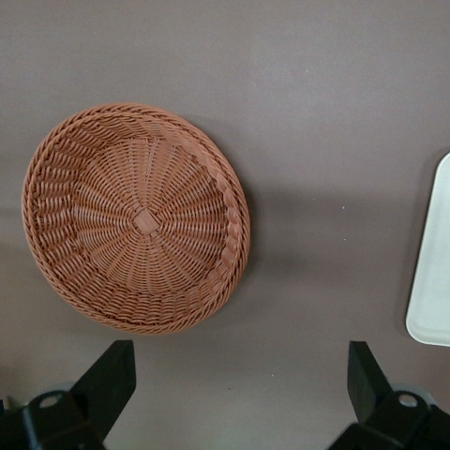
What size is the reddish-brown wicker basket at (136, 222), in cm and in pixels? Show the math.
Physical size: about 29.1 cm
Edges: (83, 112), (189, 325)
Apparent size = sqrt((189 - 83)^2 + (325 - 112)^2) = 238 px
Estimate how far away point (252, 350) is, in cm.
54.2
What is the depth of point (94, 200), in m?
0.492
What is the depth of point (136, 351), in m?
0.564
